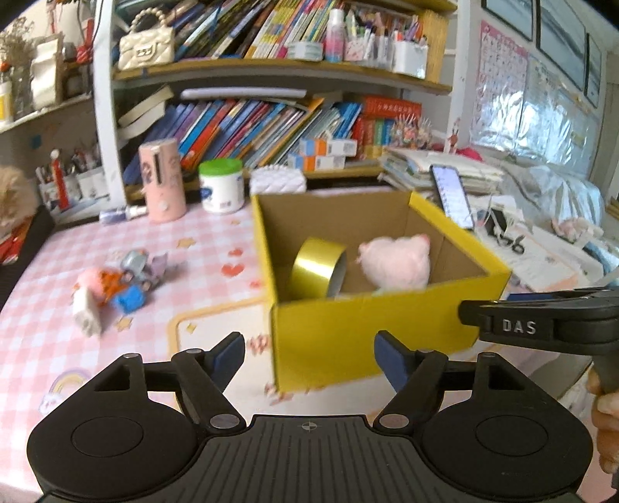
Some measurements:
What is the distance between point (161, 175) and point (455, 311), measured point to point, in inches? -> 20.8
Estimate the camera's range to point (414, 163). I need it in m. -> 0.598
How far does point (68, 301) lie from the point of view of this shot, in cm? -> 32.6
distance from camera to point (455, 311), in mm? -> 248
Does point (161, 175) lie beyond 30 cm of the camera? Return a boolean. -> True
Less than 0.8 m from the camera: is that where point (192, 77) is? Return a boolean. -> True
